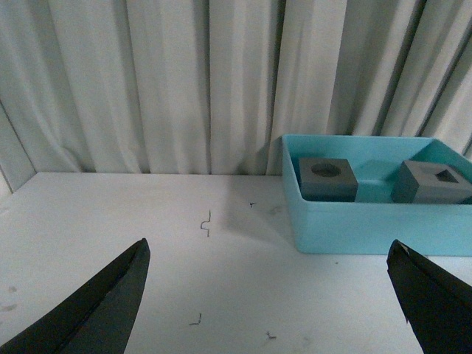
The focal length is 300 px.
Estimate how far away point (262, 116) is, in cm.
57.3
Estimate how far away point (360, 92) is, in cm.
56.1
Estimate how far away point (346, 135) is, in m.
0.616
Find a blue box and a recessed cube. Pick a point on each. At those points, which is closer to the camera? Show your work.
Blue box: at (315, 219), depth ~ 41.3 cm
Recessed cube: at (328, 180), depth ~ 48.2 cm
Depths: 41.3 < 48.2
Answer: blue box
